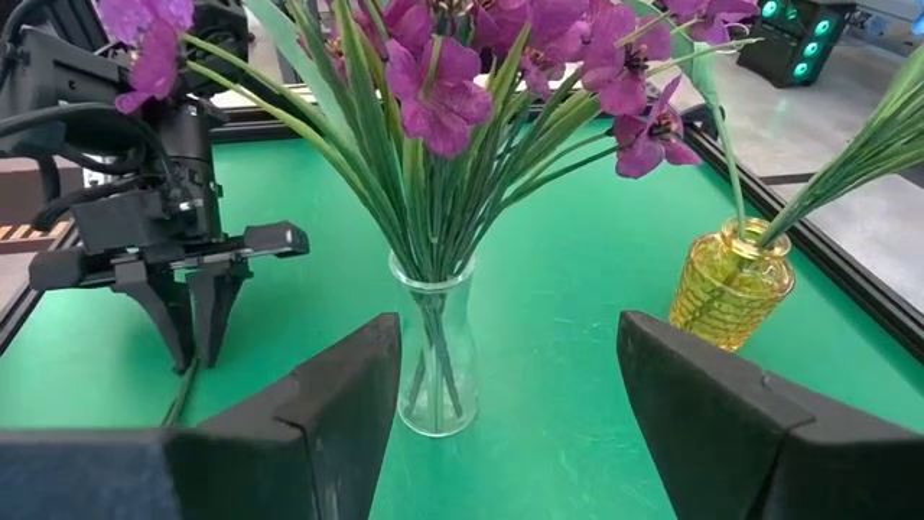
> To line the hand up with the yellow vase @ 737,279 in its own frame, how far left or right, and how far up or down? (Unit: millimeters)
Right: 184 millimeters, down: 75 millimeters.
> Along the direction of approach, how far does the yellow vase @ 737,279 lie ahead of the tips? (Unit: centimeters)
20.6 centimeters.
